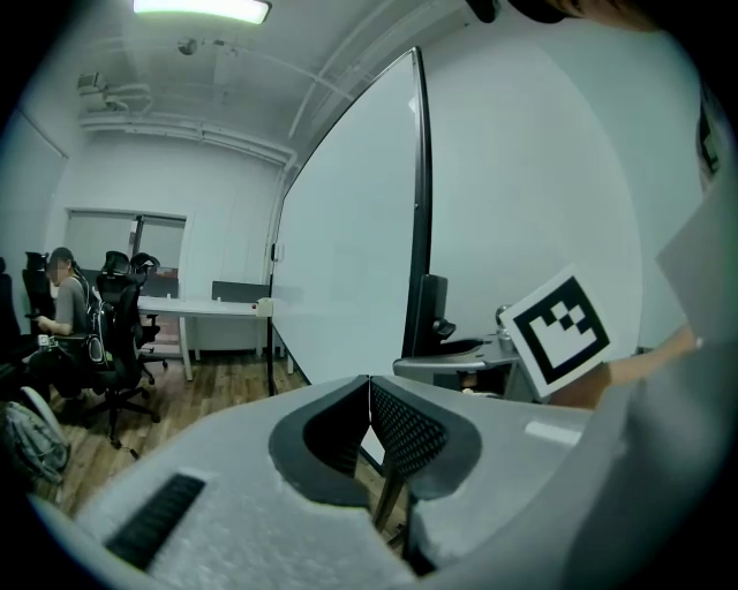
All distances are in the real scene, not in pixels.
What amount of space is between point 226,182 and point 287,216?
2.024 m

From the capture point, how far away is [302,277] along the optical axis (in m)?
0.568

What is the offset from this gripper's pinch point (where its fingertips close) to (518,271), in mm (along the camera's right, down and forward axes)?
(538, -132, 414)

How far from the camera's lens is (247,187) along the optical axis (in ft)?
6.249

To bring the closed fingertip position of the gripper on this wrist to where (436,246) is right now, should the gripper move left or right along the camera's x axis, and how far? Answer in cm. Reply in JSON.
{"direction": "right", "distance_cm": 31.3}

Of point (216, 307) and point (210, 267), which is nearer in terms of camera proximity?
point (216, 307)

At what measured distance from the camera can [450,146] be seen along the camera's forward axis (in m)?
0.728

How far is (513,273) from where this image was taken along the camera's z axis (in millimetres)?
537

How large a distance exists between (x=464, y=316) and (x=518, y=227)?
0.416 m

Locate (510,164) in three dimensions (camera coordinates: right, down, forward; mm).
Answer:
(596, -547, 516)

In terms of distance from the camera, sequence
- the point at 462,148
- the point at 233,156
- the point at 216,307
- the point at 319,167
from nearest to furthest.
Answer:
the point at 319,167 → the point at 462,148 → the point at 216,307 → the point at 233,156

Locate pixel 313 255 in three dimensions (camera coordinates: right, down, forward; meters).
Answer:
(-0.176, -0.117, 0.520)

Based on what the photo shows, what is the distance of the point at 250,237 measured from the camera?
2.034 metres

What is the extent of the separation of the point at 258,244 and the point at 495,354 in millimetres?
2665

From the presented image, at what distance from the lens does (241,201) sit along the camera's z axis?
1891mm

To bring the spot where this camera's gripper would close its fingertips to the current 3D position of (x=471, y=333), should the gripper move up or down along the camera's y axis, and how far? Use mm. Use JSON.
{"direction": "down", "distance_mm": 115}

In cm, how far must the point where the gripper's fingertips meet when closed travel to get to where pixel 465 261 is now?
72.6

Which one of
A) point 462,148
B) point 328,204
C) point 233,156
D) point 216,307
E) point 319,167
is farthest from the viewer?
point 233,156

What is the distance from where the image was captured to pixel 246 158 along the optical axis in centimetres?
180.7

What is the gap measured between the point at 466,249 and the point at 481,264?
95mm

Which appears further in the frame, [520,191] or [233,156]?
[233,156]

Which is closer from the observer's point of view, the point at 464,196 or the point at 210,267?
the point at 464,196

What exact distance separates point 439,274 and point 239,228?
8.130 ft

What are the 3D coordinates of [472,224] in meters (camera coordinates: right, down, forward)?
(0.443, -0.298, 0.662)

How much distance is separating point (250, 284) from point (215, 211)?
43.46 inches

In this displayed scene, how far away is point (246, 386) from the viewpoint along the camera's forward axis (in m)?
1.421

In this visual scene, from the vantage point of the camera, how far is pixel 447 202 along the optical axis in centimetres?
74.9
